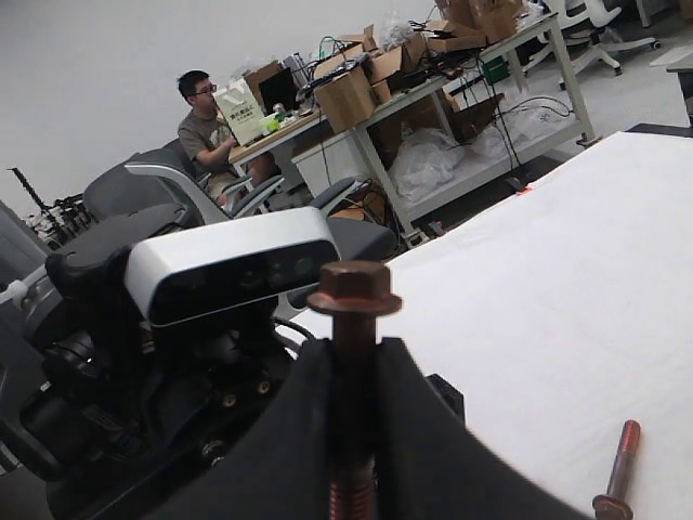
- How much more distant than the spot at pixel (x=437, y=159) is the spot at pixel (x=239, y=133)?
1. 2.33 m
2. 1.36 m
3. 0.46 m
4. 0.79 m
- 3
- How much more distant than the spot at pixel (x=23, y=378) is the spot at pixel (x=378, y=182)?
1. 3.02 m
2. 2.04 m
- 2
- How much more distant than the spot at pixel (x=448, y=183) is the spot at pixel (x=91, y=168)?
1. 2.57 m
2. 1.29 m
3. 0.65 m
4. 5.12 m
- 2
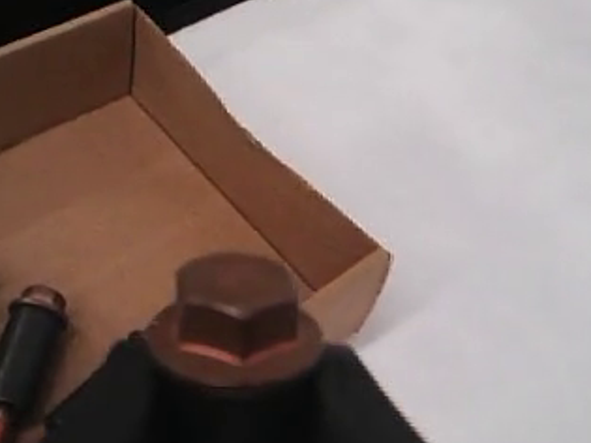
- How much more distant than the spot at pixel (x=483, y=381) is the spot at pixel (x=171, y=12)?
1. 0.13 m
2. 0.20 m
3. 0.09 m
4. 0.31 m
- 3
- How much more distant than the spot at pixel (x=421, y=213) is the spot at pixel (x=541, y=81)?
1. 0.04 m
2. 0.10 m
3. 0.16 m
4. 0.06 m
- 4
